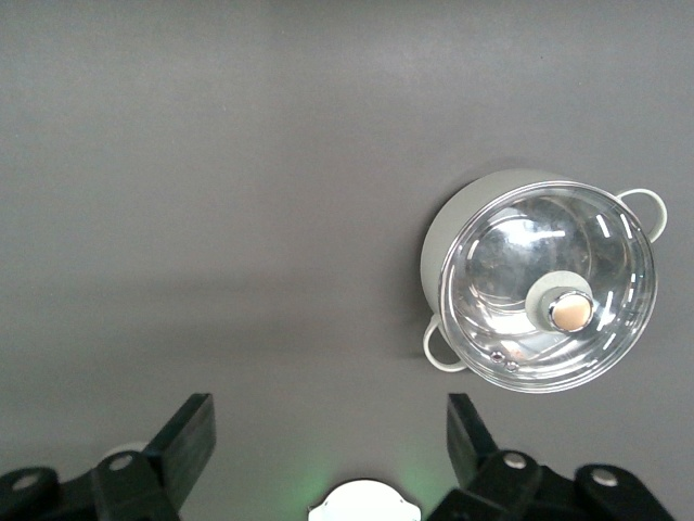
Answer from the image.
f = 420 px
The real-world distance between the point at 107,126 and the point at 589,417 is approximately 0.825 m.
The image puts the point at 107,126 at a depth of 0.540 m.
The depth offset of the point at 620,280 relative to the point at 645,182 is -0.079 m.
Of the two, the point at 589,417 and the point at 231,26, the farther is the point at 589,417.
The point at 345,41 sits 0.513 m from the camera.
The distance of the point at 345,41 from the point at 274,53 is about 0.088 m.
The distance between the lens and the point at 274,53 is 0.516 m.
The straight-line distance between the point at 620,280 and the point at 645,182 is 0.173 m.
